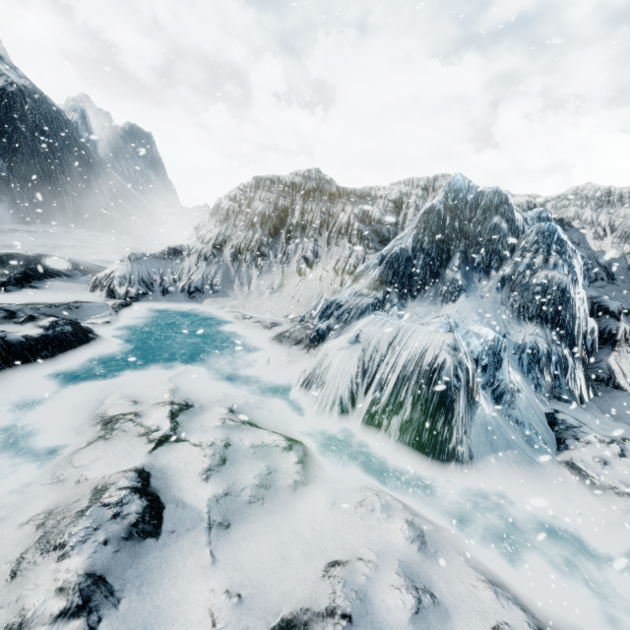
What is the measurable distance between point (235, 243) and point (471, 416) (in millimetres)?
9825

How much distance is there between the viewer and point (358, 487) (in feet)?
12.0

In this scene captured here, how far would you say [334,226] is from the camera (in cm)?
1245

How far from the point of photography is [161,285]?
9961 mm

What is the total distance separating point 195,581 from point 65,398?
367 cm

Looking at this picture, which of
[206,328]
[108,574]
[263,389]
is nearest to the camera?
[108,574]

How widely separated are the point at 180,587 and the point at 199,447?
54.4 inches

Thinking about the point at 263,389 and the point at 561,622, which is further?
the point at 263,389

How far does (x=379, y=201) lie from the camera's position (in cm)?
1377

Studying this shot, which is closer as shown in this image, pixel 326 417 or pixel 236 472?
pixel 236 472

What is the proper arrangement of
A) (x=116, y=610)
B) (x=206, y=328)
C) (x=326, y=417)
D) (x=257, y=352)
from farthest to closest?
(x=206, y=328) > (x=257, y=352) > (x=326, y=417) > (x=116, y=610)

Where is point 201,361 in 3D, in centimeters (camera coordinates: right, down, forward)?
(-234, 96, 650)

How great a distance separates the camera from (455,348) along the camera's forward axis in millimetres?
4938

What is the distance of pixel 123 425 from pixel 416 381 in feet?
13.0

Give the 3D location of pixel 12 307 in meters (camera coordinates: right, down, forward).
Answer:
(-6.37, -0.16, 6.63)

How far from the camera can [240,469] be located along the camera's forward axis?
346cm

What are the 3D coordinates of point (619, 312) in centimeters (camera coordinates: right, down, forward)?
(760, -6, 786)

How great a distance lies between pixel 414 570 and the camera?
2682 mm

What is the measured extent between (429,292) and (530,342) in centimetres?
257

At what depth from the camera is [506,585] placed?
2.81 meters

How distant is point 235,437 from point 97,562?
1714 mm

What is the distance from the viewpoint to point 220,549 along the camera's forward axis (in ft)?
8.73

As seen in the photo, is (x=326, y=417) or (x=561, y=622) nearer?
(x=561, y=622)
